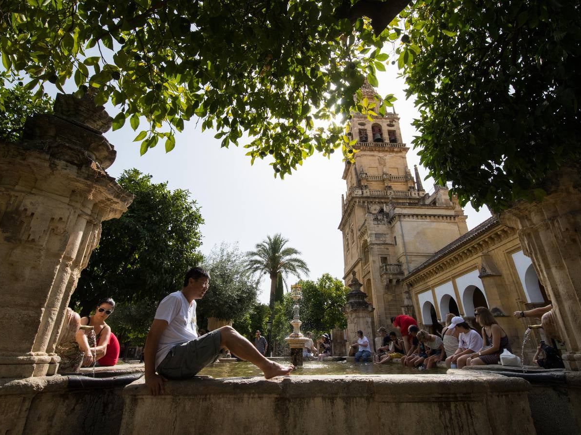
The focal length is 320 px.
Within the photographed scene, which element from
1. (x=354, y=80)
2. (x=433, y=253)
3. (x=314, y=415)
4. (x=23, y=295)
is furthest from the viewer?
(x=433, y=253)

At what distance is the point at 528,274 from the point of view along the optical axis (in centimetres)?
1245

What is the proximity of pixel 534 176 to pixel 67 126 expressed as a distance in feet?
16.7

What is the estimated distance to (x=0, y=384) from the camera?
2459 millimetres

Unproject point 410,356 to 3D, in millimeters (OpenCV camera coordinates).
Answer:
(3125, 3632, 8135)

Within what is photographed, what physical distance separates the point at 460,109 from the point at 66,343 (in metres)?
5.44

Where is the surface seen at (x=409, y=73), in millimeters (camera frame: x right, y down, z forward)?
(1980, -2392, 5175)

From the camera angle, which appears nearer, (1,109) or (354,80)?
(354,80)

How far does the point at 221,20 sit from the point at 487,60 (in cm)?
312

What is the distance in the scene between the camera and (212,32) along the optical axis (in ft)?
9.58

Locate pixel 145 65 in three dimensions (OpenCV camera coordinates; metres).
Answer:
(-1.63, -1.71, 3.59)

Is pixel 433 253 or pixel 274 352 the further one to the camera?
pixel 274 352

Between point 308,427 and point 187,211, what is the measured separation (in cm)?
1248

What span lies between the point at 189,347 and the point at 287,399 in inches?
36.7

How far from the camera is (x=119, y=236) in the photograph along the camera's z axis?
12015 mm

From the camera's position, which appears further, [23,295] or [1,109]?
[1,109]

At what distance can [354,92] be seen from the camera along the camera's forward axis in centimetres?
351

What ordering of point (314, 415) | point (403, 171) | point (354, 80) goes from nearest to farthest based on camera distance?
point (314, 415), point (354, 80), point (403, 171)

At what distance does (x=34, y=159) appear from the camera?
3030mm

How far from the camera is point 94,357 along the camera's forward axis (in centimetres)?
408

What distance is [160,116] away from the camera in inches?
138

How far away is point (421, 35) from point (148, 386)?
18.0 feet

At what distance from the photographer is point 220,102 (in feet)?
12.5
